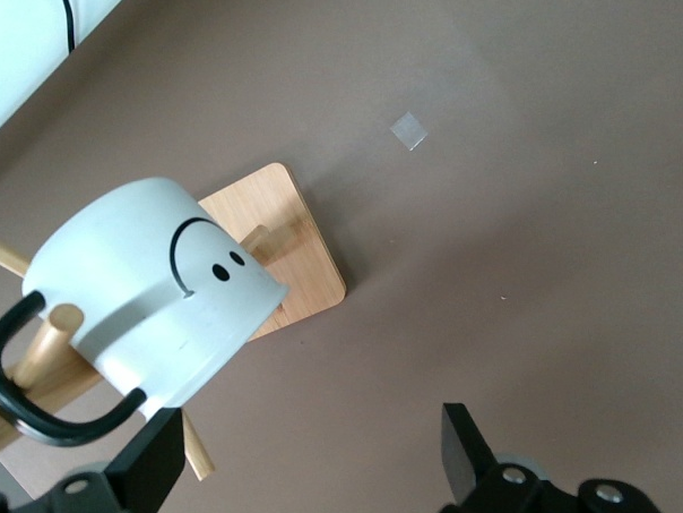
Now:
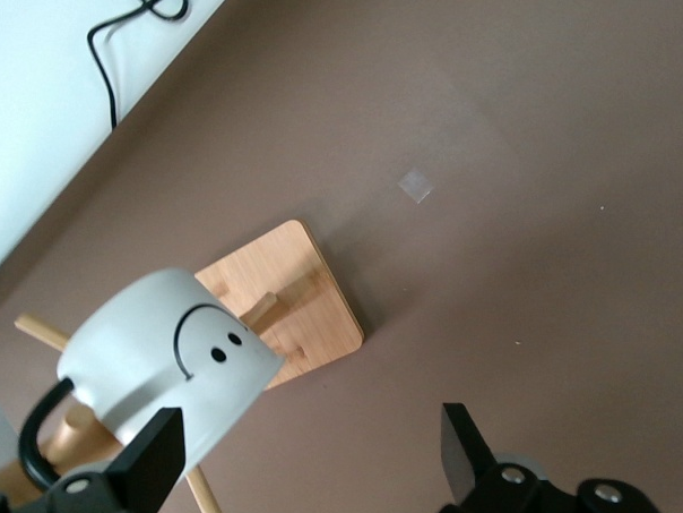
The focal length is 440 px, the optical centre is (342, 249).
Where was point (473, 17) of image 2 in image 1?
out of view
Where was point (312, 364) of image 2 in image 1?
[291, 318]
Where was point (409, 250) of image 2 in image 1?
[399, 200]
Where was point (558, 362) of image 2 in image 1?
[541, 318]
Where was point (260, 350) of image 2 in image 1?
[264, 274]
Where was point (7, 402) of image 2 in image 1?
out of view
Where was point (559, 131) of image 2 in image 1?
[559, 81]
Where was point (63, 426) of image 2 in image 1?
[40, 336]
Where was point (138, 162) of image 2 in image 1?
[100, 93]
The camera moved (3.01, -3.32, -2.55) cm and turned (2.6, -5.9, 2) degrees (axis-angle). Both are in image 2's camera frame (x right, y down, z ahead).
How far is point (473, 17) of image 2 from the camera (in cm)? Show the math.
Match in image 1: out of view, so can't triangulate
Estimated depth ~ 41.1 cm
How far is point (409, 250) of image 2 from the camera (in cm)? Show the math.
Match in image 1: (399, 200)
Lens distortion: small
With the camera's turn undone = (399, 200) rotated by (-2.6, 5.9, -2) degrees = (444, 217)
Parallax in x = 444 - 409 = 35 px
Pixels from centre = 444 - 342 = 102 px
Depth = (focal length * move right - pixels from centre * move ahead) / parallax = (440 * 3.01 - 102 * (-2.55)) / 35 = (1324.4 - (-260.1)) / 35 = 1584.5 / 35 = 45.3 cm
